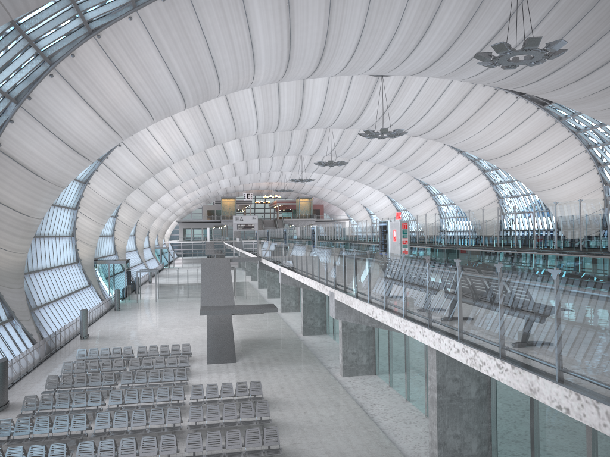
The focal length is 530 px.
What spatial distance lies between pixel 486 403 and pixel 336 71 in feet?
78.7

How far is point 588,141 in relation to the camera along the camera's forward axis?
47.8m

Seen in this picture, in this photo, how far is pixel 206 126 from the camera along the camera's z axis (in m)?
44.5

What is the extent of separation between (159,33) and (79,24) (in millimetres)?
3822

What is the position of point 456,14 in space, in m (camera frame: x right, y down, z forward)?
(8.02, -11.33, 27.95)

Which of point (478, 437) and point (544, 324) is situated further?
point (478, 437)

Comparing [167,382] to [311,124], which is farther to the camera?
[311,124]

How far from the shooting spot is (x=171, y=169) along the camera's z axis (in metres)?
61.7

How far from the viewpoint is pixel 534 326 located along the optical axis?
523 cm

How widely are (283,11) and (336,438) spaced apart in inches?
769

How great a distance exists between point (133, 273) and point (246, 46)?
30.2 metres

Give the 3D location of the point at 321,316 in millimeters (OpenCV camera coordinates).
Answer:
(1088, 5632, 33862)

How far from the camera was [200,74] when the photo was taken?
1091 inches

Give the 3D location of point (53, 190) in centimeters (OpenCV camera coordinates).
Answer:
(-1357, -205, 2856)

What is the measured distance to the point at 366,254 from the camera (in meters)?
10.7

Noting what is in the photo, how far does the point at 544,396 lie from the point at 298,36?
2533 cm

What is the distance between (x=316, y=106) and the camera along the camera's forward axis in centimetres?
4615

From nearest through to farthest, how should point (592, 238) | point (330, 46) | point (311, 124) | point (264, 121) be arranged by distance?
point (592, 238) < point (330, 46) < point (264, 121) < point (311, 124)

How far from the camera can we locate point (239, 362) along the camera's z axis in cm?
2650

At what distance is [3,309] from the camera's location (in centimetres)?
2684

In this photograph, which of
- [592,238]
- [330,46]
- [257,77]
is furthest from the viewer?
[257,77]

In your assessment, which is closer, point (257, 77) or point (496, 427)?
point (496, 427)

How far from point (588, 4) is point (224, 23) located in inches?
748
